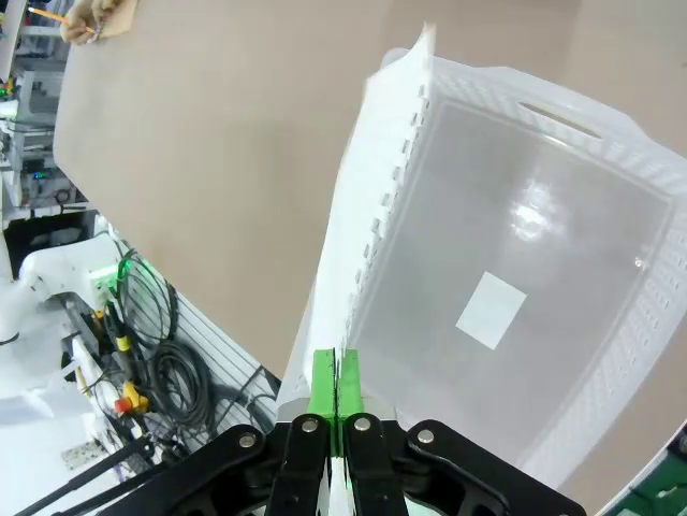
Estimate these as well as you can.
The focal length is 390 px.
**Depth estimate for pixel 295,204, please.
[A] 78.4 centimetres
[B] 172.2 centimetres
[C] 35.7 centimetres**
C

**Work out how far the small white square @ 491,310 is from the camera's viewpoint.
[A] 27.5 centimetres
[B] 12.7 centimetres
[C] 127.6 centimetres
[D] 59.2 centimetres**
A

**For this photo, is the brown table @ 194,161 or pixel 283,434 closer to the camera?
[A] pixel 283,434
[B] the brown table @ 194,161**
A

